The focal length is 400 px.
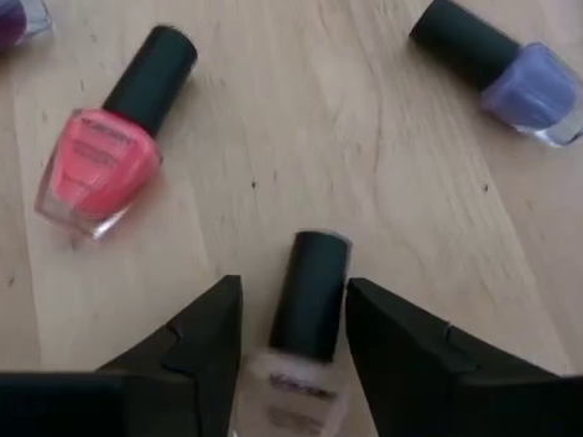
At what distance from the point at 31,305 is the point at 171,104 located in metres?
0.065

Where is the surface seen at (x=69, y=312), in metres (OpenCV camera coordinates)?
(-0.057, 0.024, 0.096)

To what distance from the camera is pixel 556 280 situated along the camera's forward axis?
12.7cm

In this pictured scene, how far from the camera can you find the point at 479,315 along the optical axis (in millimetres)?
119

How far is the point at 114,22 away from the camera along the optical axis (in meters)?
0.122

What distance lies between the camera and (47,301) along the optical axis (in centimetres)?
9.6

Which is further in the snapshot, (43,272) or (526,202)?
(526,202)

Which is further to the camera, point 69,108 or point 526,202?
point 526,202

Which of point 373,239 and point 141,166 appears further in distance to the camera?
point 373,239

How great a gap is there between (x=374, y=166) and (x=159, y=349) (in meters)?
0.087

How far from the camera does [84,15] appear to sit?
0.120m

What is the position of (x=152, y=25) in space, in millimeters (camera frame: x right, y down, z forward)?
(-44, -62, 124)

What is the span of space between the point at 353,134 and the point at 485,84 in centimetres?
4.6

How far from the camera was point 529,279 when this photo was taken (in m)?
0.125

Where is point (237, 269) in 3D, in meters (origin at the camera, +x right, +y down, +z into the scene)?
(-0.015, 0.014, 0.108)

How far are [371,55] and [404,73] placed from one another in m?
0.012

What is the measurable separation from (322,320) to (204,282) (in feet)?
0.107

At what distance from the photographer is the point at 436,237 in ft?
0.404

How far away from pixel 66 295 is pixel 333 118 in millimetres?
93

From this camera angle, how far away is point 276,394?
0.091 meters

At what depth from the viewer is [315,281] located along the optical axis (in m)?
0.099
